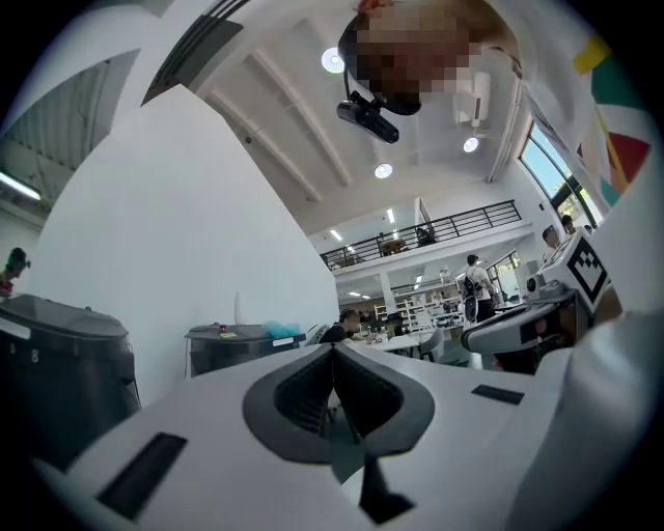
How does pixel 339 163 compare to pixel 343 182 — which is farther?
pixel 343 182

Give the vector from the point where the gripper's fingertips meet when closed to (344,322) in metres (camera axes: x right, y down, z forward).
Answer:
(0.155, 0.628, 1.803)

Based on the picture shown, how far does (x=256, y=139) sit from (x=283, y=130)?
0.86 metres

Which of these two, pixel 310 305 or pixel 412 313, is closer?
pixel 310 305

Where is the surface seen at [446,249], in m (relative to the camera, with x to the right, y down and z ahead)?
(3.621, -0.592, 4.309)

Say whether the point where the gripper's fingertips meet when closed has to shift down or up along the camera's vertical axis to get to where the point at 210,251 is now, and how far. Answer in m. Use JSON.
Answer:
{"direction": "up", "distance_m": 0.194}

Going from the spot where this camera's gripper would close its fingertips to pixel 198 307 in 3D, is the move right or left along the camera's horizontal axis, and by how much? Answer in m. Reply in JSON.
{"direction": "left", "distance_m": 0.993}

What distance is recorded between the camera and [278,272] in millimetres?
1924

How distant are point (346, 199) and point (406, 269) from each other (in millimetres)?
3580

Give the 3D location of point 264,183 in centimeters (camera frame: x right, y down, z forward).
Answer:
(-101.7, -127.6, 207.6)

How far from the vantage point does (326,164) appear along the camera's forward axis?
5.06 metres

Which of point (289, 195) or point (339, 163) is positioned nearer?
point (339, 163)

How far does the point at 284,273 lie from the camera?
203.3 cm

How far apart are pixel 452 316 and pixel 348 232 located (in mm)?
5365

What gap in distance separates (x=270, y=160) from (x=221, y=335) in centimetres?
574.0

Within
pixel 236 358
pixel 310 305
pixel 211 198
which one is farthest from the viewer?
pixel 310 305

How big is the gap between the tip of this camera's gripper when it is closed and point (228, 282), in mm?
1458

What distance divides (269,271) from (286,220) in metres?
1.06

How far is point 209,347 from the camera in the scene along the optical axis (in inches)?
19.08

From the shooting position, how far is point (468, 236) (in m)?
4.02

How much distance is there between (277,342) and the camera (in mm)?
622

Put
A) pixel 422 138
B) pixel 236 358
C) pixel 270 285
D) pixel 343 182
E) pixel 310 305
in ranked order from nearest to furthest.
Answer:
pixel 236 358 < pixel 270 285 < pixel 310 305 < pixel 422 138 < pixel 343 182

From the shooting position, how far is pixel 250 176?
1817mm

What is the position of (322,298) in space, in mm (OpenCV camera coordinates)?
(-181, 552, 2830)

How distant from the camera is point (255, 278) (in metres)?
1.55

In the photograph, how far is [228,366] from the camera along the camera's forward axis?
481 mm

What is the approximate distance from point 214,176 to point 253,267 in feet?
3.46
